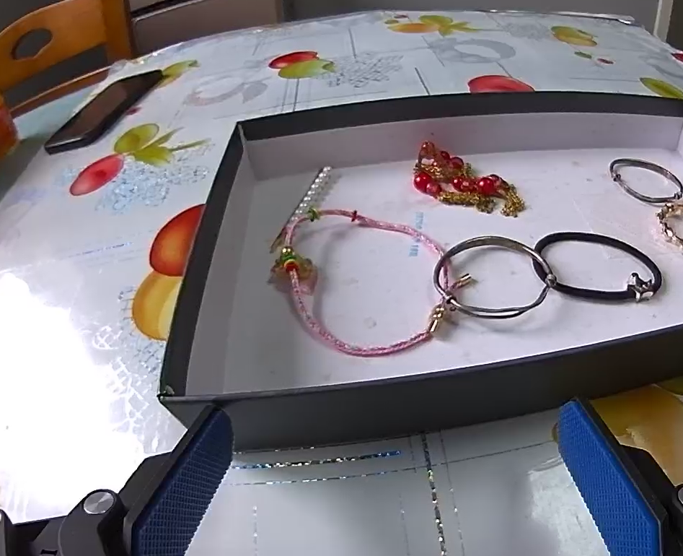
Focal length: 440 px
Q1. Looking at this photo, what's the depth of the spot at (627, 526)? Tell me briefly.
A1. The depth of the spot at (627, 526) is 6.2 centimeters.

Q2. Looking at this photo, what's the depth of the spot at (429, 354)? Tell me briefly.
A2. The depth of the spot at (429, 354) is 15.9 centimeters.

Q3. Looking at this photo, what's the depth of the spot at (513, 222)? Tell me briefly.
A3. The depth of the spot at (513, 222) is 20.2 centimeters.

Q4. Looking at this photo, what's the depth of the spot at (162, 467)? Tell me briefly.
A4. The depth of the spot at (162, 467) is 8.3 centimeters.

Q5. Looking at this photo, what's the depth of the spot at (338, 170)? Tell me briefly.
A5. The depth of the spot at (338, 170) is 25.1 centimeters.

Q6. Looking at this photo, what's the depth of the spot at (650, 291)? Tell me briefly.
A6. The depth of the spot at (650, 291) is 15.6 centimeters.

